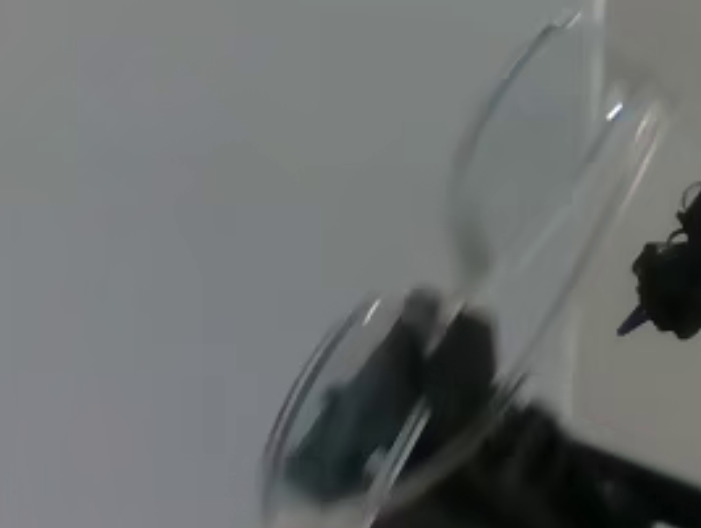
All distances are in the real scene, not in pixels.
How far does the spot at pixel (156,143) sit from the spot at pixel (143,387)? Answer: 14.9 centimetres
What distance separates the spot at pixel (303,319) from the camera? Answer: 90.5 centimetres
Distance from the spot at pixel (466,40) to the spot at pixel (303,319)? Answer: 19.3 centimetres
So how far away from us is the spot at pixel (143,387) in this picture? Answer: 90.5 centimetres
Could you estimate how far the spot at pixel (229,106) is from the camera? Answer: 95.0 centimetres
